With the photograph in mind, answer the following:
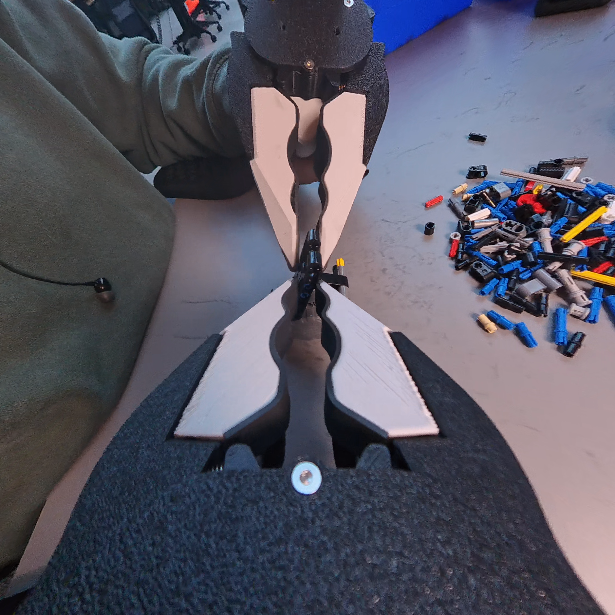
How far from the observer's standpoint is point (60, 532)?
0.18 meters

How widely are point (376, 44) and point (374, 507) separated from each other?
21.9cm

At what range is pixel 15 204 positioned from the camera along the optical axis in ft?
0.65

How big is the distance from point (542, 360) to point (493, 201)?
0.430 ft

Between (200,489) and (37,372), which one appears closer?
(200,489)

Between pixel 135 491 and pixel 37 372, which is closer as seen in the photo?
pixel 135 491

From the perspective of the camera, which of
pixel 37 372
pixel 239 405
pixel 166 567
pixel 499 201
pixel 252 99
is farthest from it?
pixel 499 201

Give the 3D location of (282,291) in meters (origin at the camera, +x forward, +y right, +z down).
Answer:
(0.119, -0.011, -0.007)

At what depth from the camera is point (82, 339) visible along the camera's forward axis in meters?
0.21

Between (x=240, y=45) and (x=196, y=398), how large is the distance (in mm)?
188

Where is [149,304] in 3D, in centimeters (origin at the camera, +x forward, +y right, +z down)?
(26.2, -15.6, -0.3)

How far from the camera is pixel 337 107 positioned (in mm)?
150

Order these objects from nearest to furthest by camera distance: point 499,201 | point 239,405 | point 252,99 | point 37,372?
point 239,405 < point 252,99 < point 37,372 < point 499,201

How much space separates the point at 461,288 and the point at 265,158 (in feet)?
0.51

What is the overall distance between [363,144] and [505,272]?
126 millimetres

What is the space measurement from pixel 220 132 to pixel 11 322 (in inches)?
10.01

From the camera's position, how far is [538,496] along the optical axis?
0.13 metres

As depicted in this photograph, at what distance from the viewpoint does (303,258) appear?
0.15 metres

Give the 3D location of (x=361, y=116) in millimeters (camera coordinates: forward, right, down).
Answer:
(151, 31, -110)

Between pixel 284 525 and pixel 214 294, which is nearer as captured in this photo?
pixel 284 525

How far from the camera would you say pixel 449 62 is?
1.123 feet

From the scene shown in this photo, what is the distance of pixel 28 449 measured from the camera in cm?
18.0

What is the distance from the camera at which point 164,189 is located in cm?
35.9
